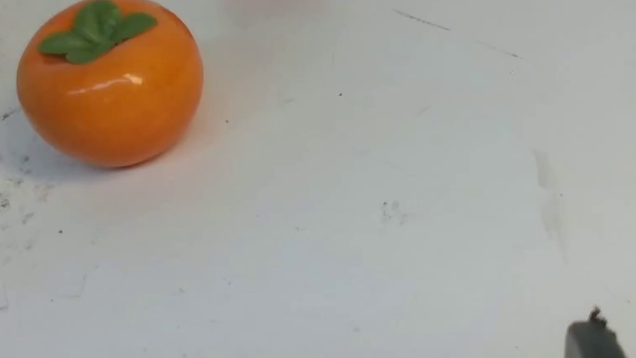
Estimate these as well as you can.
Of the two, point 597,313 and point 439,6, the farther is point 439,6.
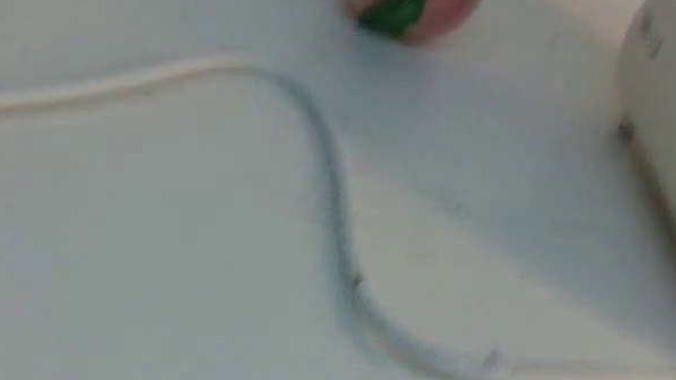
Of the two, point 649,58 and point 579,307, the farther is point 649,58.
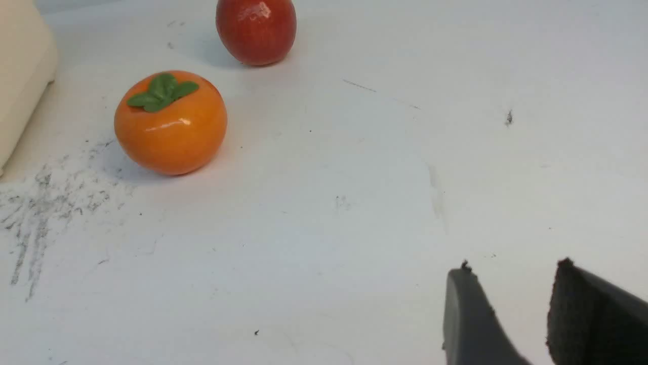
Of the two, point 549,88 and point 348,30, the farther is point 348,30.
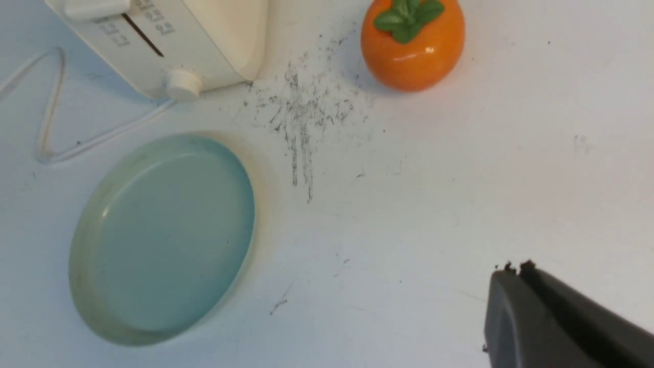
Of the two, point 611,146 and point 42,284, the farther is point 42,284.
